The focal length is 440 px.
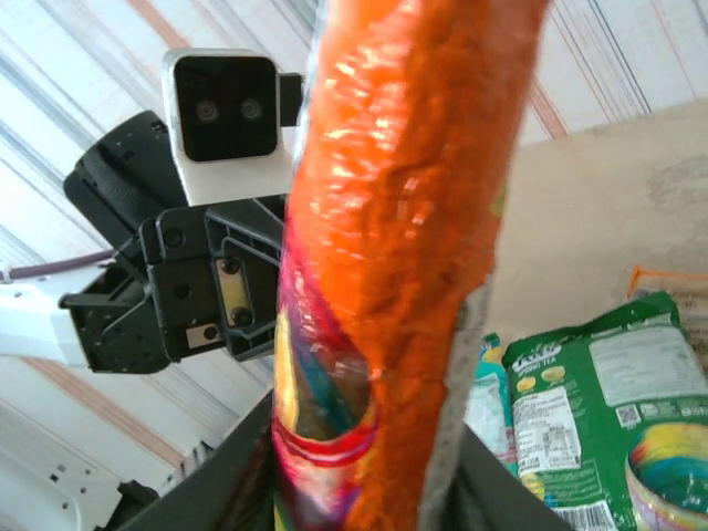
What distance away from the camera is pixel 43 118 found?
66.5 cm

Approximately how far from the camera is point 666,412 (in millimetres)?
258

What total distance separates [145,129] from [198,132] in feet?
0.332

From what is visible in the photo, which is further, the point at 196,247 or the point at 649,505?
the point at 649,505

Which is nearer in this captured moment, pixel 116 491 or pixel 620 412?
pixel 620 412

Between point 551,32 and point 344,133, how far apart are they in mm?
655

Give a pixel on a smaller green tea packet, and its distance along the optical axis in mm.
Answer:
(620, 387), 284 mm

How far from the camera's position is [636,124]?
563 mm

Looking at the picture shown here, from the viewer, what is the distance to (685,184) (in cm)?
42.5

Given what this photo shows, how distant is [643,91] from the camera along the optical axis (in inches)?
21.70

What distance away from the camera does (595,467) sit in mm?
267

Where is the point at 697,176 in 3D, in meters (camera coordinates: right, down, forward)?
(0.337, -0.084, 0.421)

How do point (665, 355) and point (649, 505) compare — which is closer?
point (649, 505)

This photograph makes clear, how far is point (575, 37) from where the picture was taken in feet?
1.832

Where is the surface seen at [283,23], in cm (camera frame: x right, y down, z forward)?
(-12.6, -44.5, 80.6)

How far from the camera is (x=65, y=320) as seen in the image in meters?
0.285

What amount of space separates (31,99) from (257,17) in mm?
395

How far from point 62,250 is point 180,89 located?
0.651 m
